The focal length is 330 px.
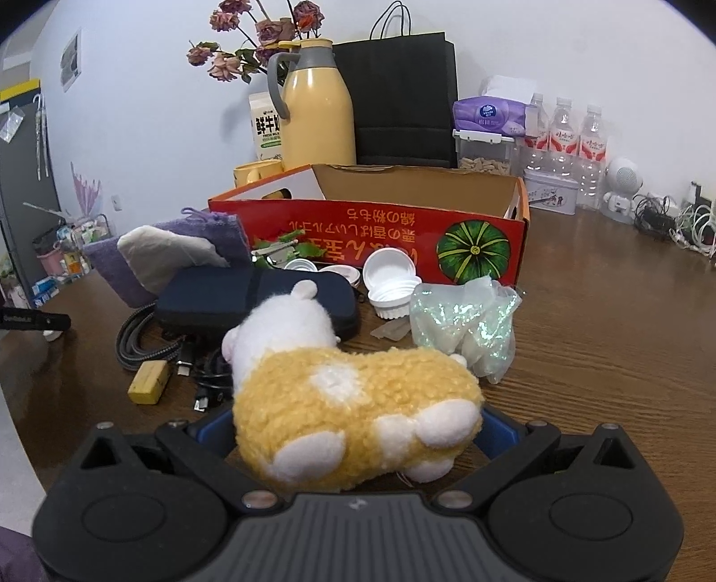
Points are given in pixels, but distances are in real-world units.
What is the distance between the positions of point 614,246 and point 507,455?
0.483 m

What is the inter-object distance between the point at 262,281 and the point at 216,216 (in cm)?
5.8

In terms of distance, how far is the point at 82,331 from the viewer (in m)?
0.266

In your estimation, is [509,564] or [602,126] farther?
[602,126]

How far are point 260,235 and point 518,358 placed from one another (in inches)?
10.58

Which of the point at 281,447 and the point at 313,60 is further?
the point at 313,60

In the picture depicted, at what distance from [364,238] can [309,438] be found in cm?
22.2

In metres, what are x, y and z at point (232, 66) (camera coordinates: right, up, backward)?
(-0.266, 0.540, -0.510)

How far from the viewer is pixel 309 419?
0.293 feet

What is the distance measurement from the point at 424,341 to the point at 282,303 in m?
0.072

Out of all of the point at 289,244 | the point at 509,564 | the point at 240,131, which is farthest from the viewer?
the point at 240,131

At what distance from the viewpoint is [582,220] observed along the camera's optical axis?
0.475 m

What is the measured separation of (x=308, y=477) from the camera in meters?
0.088

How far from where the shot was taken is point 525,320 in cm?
23.7

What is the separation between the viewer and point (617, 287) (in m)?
0.277

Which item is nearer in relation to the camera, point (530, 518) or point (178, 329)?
point (530, 518)

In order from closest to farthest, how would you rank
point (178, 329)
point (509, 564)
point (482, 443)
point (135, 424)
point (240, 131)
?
point (509, 564) < point (482, 443) < point (135, 424) < point (178, 329) < point (240, 131)

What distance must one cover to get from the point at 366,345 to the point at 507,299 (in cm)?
10.0

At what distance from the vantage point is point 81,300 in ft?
1.077

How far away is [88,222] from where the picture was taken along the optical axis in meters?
1.309

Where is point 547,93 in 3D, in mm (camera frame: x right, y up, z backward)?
(384, 468, -478)

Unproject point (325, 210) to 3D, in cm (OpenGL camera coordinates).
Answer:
(-3.0, 9.9, -28.0)

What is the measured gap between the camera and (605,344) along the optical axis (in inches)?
8.07
